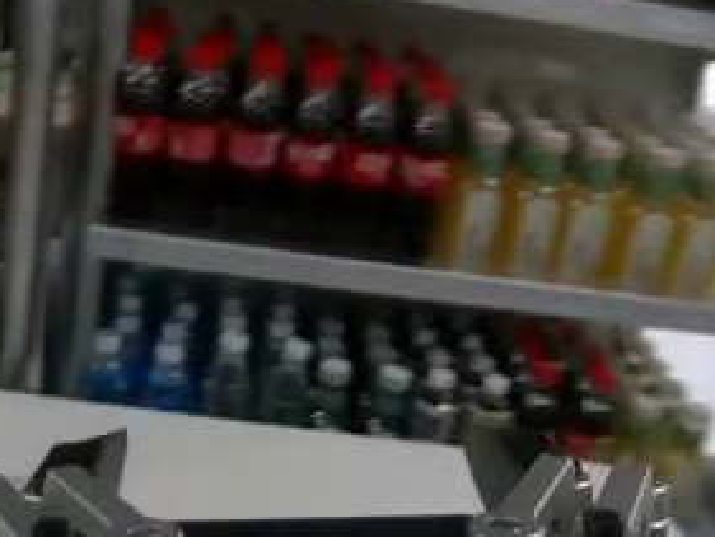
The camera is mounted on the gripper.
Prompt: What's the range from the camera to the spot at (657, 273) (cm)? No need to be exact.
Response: around 113 cm

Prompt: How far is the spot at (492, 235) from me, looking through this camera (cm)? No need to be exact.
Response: around 108 cm

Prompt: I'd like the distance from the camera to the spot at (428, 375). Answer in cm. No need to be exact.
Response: around 113 cm

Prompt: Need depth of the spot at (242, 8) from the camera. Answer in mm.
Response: around 1257 mm

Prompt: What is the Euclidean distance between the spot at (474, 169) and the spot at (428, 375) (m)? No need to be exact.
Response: around 0.28 m

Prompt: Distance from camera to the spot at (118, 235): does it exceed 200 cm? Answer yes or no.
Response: no

